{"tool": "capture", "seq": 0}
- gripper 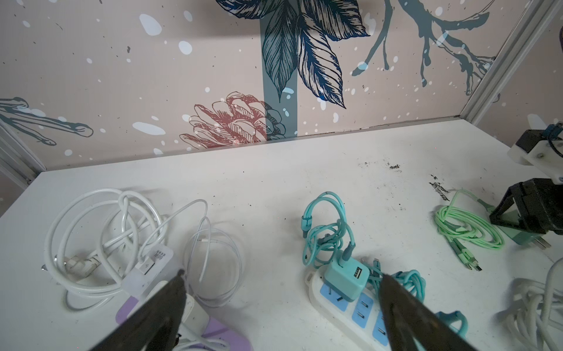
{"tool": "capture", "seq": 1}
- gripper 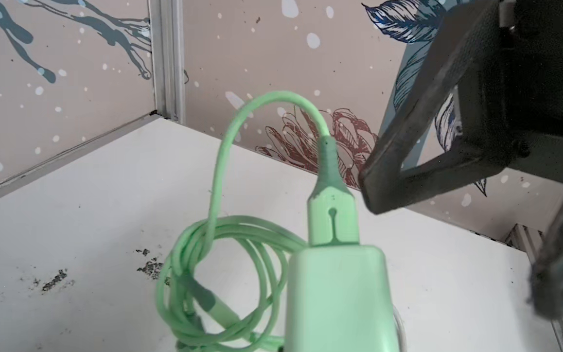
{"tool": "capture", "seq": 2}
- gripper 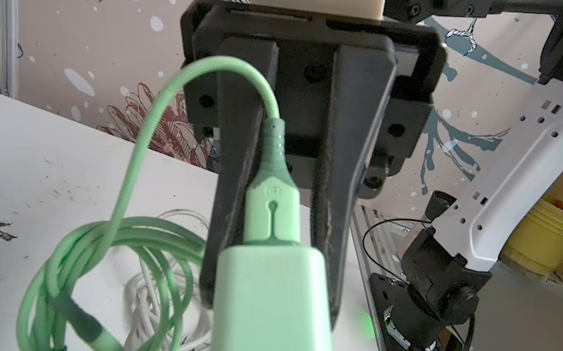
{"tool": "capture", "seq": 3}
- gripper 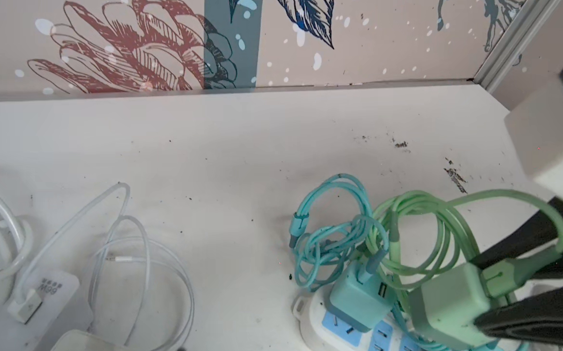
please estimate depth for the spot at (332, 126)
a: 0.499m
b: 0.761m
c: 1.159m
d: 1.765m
a: 0.499m
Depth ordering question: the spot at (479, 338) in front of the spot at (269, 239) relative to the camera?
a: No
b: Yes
b: Yes
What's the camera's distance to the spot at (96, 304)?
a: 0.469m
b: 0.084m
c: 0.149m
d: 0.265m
d: 0.265m
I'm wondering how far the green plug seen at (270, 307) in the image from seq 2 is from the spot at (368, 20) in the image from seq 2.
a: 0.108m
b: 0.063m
a: 0.108m
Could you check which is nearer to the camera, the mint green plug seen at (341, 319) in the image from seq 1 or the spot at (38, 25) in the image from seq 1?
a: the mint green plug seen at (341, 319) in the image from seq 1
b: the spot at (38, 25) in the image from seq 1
a: the mint green plug seen at (341, 319) in the image from seq 1
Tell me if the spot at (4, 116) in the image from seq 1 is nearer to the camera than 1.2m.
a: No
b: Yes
b: Yes
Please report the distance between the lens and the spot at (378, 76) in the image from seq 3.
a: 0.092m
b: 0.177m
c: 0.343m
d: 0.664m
d: 0.664m
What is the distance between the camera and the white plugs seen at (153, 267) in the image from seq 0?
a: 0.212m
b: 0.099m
a: 0.212m
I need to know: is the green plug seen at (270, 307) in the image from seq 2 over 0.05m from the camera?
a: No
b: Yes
b: Yes
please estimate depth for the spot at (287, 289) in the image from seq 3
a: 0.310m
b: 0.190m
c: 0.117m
a: 0.310m
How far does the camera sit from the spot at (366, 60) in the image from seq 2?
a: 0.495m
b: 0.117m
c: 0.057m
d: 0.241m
b: 0.117m
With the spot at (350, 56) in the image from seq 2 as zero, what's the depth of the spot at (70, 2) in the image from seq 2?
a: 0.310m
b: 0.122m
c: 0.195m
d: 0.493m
d: 0.493m
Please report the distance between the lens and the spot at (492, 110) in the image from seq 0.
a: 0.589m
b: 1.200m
a: 0.589m
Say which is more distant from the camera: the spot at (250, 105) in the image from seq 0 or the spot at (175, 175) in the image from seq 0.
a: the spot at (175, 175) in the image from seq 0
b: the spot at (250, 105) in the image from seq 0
b: the spot at (250, 105) in the image from seq 0
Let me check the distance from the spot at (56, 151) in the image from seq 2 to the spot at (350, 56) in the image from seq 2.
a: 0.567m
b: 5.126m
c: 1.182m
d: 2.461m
a: 0.567m
